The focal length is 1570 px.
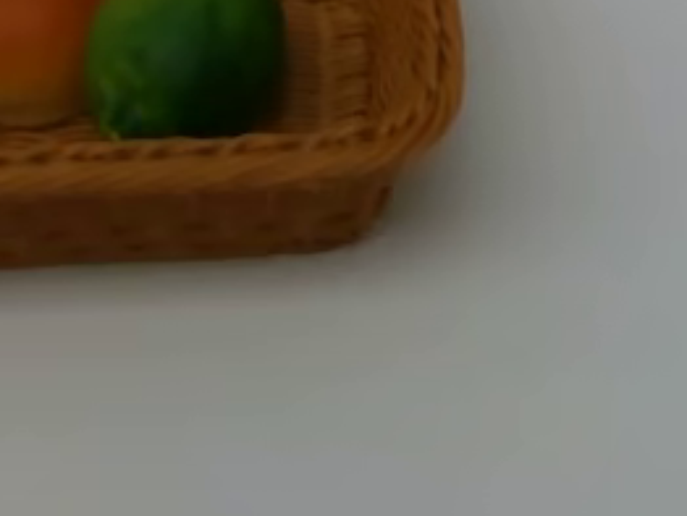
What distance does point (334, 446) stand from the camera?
487mm

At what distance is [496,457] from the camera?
0.477 m

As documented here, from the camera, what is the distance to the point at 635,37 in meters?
0.624

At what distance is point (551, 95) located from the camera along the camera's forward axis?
0.603 meters

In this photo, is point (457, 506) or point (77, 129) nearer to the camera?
point (457, 506)

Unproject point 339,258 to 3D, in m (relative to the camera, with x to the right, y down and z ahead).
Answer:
(-0.001, 0.000, 0.549)

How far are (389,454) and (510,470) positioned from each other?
38 mm

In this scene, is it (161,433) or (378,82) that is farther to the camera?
(378,82)

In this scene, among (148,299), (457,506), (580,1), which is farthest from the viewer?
(580,1)

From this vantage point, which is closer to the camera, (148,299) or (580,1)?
(148,299)

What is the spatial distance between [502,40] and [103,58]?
0.173m

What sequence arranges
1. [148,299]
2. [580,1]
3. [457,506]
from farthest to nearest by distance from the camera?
[580,1] > [148,299] > [457,506]

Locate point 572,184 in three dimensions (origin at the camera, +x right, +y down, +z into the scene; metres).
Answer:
(0.082, -0.026, 0.566)

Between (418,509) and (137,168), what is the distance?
137mm

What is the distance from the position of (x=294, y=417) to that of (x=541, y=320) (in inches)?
3.48

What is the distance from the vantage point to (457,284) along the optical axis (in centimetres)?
53.4

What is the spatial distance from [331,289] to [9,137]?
0.142 m

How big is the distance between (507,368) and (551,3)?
0.657 feet

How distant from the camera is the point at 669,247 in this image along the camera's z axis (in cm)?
53.7

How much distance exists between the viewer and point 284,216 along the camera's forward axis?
0.528 m

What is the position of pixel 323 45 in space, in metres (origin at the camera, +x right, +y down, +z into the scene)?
(-0.008, -0.083, 0.625)

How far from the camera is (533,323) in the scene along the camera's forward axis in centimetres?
51.7

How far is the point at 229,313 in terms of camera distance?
534 mm
